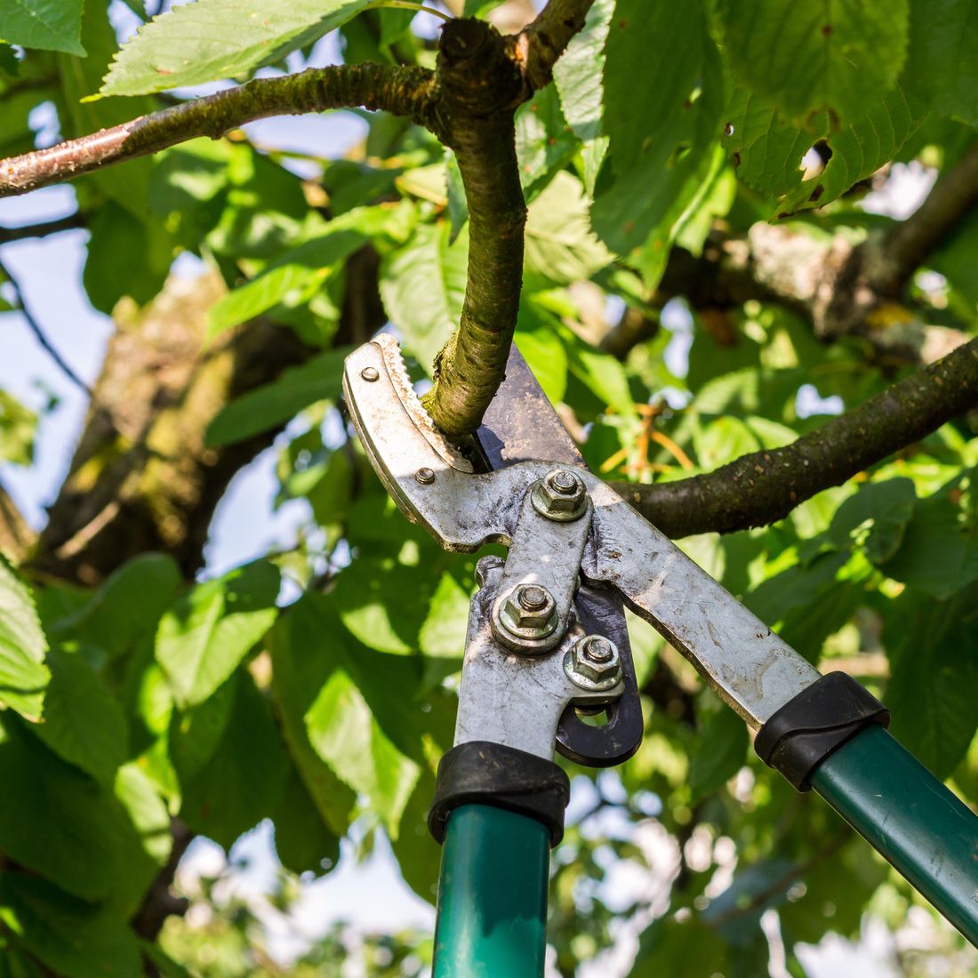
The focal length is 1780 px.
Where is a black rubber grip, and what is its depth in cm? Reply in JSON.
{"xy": [500, 785], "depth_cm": 50.7}
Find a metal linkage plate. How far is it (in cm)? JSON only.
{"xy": [514, 684], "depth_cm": 54.9}
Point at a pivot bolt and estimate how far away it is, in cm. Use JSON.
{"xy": [528, 612], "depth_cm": 56.1}
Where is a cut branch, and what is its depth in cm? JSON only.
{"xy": [489, 219], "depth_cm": 50.2}
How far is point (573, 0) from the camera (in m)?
0.502
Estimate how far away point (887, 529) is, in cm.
73.3
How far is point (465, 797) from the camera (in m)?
0.505
